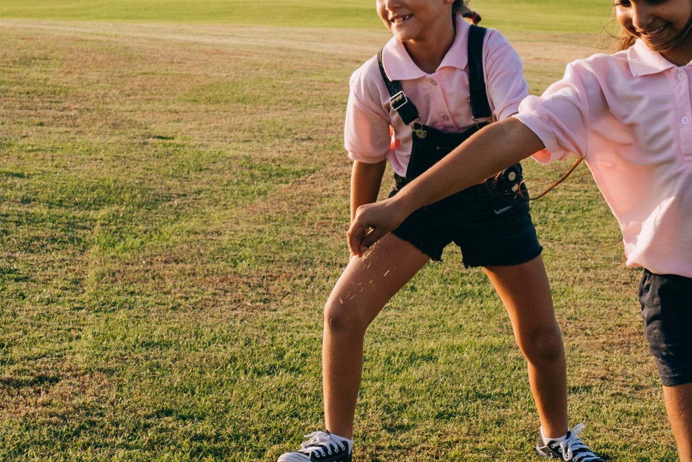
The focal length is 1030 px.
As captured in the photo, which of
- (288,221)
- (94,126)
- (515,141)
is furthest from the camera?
(94,126)

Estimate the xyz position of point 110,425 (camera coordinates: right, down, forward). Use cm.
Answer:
(-92, 76, 412)

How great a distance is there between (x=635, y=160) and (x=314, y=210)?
4656 millimetres

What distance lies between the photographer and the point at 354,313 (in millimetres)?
3616

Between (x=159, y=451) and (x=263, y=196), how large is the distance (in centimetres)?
383

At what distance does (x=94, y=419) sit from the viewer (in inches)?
164

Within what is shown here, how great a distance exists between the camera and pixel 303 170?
27.4 feet

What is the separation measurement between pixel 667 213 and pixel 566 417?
1414mm

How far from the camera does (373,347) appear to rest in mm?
4978

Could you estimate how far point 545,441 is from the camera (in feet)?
13.0

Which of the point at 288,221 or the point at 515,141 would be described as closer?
the point at 515,141

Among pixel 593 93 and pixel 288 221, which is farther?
pixel 288 221

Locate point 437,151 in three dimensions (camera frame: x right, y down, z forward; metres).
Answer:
(0.33, -0.28, 3.65)

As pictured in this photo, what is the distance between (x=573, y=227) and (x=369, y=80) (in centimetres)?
377

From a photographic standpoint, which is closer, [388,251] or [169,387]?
[388,251]

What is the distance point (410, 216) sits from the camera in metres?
3.71

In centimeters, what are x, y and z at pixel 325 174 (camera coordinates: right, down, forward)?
(-16, -45, 823)

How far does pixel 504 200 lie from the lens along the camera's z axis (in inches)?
143

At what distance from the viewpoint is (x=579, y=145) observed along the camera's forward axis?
275cm

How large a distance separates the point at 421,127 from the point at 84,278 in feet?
9.32

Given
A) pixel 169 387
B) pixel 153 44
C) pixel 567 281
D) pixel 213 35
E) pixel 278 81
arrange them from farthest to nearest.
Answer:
pixel 213 35
pixel 153 44
pixel 278 81
pixel 567 281
pixel 169 387

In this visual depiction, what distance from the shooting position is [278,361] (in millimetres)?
4780

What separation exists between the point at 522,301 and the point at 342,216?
11.6 ft
